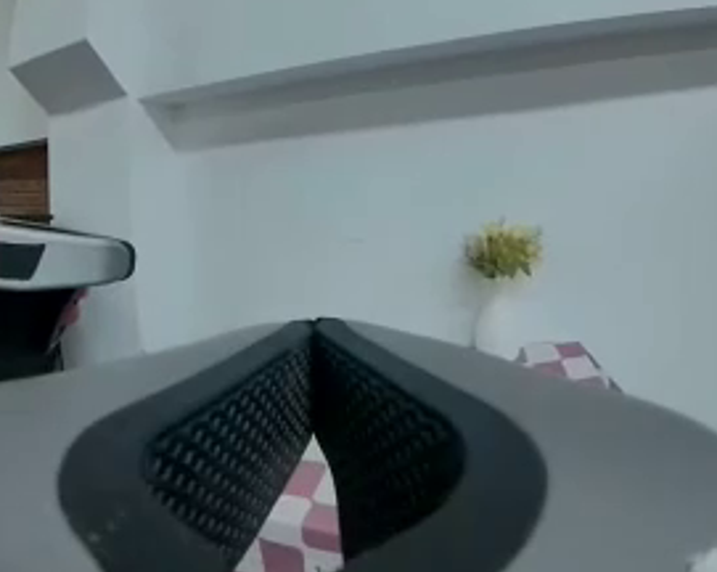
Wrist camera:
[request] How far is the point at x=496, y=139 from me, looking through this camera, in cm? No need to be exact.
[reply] approximately 91 centimeters
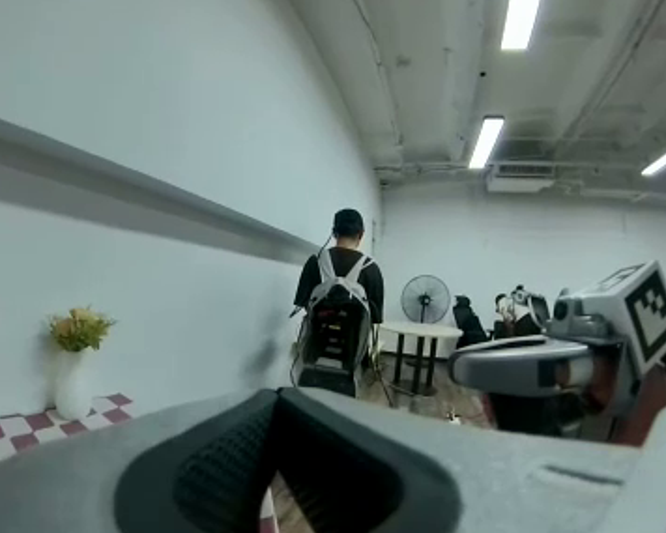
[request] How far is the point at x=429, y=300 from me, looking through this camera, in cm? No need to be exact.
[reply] approximately 457 centimeters
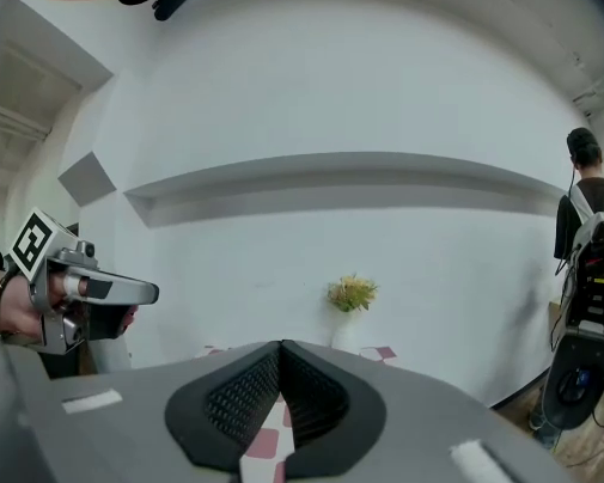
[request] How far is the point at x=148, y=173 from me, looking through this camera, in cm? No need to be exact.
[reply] approximately 58 centimeters
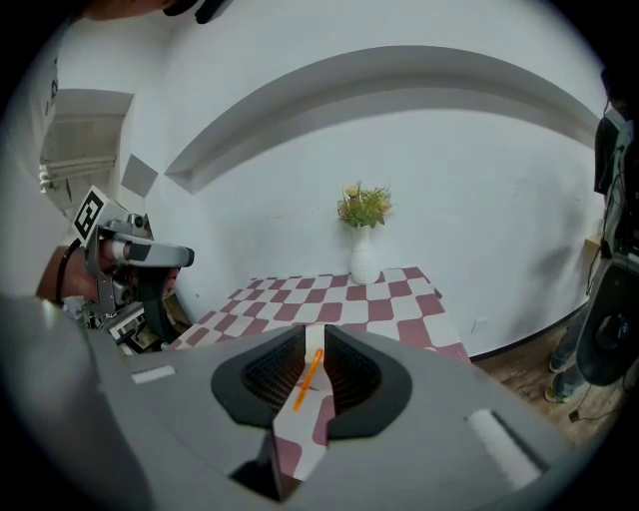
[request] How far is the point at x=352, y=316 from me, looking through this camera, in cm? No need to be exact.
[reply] approximately 38 centimeters
